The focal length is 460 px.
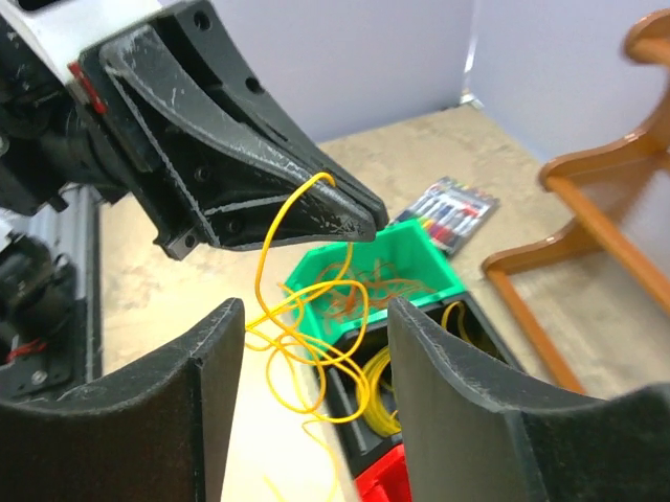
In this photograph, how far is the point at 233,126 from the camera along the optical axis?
0.601 feet

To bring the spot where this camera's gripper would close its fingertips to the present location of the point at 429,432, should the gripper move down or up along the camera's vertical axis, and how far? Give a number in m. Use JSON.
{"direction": "down", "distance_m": 0.021}

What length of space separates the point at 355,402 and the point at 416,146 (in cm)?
48.7

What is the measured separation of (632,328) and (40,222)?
2.811 ft

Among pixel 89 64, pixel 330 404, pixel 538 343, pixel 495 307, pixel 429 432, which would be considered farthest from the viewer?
pixel 495 307

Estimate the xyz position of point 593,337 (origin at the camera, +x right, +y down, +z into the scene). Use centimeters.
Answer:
(29.6, 9.9, 52.8)

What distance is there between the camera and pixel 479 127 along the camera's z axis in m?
0.830

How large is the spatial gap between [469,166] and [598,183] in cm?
26.6

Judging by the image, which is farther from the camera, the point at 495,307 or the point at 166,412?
the point at 495,307

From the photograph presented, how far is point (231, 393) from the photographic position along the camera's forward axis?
12.6 cm

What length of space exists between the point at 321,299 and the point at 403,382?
0.447 meters

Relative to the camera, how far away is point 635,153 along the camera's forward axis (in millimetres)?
489

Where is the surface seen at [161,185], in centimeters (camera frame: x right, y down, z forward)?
(-8.0, -3.0, 20.8)

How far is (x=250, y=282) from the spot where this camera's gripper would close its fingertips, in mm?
481

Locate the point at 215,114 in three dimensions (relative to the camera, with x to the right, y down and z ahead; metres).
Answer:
(-0.048, -0.055, 0.181)

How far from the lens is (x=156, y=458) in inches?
2.73

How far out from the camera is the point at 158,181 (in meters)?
0.206

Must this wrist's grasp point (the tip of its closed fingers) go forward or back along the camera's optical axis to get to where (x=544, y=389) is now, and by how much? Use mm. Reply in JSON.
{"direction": "back", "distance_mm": 74}

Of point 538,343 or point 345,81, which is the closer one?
point 538,343

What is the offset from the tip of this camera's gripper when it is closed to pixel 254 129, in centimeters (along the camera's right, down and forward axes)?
(-2.7, -6.9, 4.1)

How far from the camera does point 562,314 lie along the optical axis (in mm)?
551

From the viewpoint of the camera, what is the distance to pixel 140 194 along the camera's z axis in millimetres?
202

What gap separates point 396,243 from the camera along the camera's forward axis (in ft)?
1.852

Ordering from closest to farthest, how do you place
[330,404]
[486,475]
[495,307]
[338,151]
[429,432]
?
[486,475] < [429,432] < [330,404] < [495,307] < [338,151]

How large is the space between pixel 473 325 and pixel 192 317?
1.134ft

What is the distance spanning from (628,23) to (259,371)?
1.967ft

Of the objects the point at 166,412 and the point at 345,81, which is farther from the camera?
the point at 345,81
